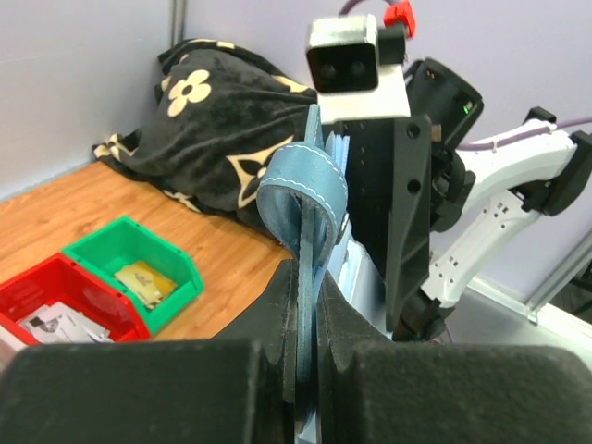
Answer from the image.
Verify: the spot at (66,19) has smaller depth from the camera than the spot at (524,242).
yes
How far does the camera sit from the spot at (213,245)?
about 31.2in
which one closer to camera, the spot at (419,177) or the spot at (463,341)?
the spot at (419,177)
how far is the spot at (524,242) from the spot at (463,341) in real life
about 10.1in
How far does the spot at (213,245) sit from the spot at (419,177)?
about 24.4in
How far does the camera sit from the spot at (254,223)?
about 32.4in
